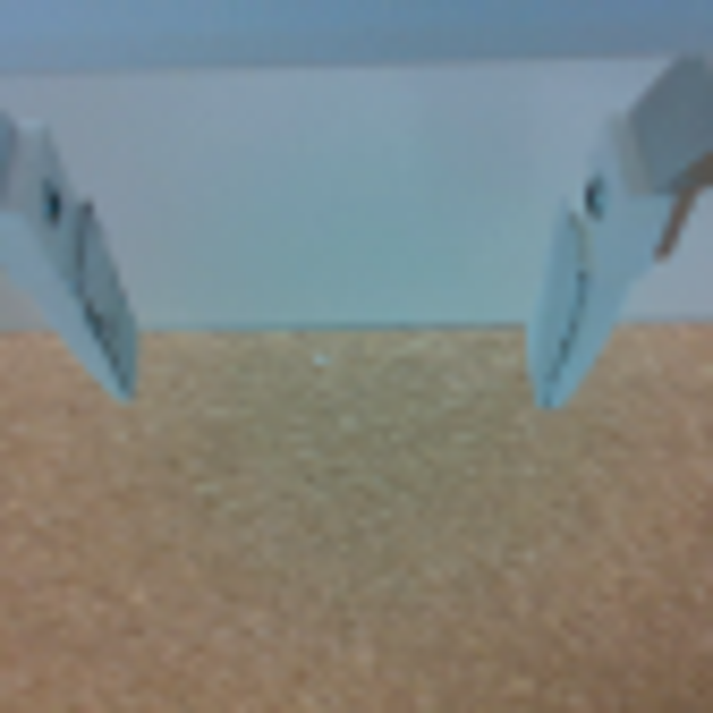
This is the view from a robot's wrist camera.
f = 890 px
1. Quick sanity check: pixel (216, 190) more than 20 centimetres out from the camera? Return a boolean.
true
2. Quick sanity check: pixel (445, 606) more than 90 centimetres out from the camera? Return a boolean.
false
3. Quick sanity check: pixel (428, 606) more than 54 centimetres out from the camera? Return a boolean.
false
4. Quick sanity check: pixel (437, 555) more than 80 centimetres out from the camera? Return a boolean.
false
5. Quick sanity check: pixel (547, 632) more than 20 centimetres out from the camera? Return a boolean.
true
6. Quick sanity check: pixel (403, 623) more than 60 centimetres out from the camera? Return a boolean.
false
